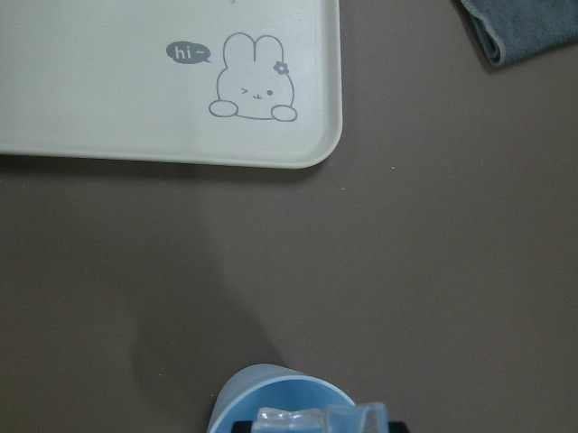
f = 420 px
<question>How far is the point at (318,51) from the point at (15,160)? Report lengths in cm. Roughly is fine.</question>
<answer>about 21 cm</answer>
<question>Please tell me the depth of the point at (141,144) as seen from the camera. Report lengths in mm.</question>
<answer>about 263 mm</answer>
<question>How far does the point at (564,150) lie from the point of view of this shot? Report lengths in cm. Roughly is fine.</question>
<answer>about 34 cm</answer>
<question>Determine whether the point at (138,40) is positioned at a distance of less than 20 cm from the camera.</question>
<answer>no</answer>
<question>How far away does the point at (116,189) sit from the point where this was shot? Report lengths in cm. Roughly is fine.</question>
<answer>about 26 cm</answer>
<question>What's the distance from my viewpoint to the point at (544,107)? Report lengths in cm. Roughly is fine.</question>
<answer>about 34 cm</answer>
